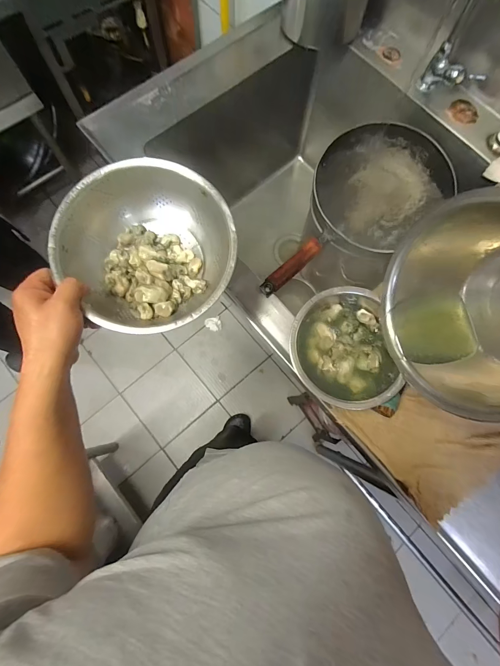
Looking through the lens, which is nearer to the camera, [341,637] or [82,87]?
[341,637]

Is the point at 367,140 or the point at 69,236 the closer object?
the point at 69,236

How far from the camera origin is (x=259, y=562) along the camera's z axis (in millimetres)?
233

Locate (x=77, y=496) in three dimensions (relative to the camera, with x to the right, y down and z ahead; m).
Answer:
(-0.194, 0.184, 0.347)

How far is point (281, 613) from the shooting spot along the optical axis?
0.20 m

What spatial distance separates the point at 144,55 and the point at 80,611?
2039mm

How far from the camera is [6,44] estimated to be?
1015mm

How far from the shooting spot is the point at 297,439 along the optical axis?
1309 millimetres

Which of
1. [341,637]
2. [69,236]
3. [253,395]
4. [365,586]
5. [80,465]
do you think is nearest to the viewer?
[341,637]

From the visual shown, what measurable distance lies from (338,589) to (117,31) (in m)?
1.98

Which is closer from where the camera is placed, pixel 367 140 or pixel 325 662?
pixel 325 662

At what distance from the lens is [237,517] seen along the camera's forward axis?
0.29 meters

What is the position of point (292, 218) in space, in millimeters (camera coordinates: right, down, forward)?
(153, -408, 1097)

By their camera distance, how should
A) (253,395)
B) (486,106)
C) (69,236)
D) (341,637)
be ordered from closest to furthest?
1. (341,637)
2. (69,236)
3. (486,106)
4. (253,395)

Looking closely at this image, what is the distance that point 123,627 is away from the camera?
0.558 ft

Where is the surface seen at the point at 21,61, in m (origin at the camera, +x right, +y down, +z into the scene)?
(-0.815, -0.971, 1.101)

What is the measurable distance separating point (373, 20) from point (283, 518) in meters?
1.02

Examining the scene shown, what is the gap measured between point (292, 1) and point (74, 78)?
1179 mm

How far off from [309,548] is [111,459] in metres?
1.25

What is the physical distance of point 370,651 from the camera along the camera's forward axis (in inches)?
7.93

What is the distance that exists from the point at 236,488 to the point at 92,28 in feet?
6.06

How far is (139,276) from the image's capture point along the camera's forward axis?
42.2 centimetres

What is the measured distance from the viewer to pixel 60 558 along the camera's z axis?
0.30m
